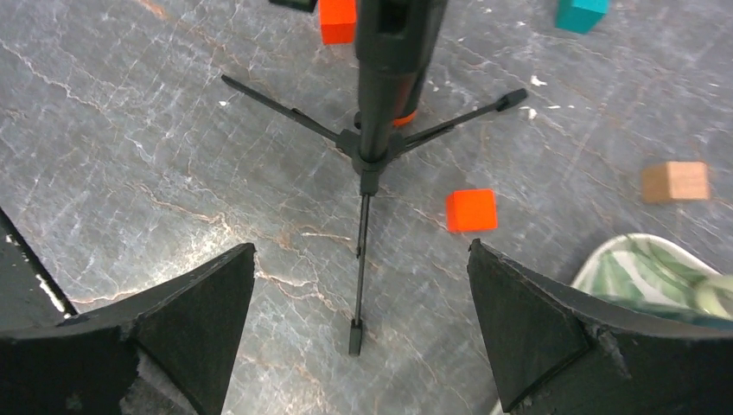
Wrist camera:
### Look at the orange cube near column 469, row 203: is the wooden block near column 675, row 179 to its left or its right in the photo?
right

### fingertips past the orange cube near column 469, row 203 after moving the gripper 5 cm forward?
no

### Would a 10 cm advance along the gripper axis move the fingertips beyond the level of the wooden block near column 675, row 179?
yes

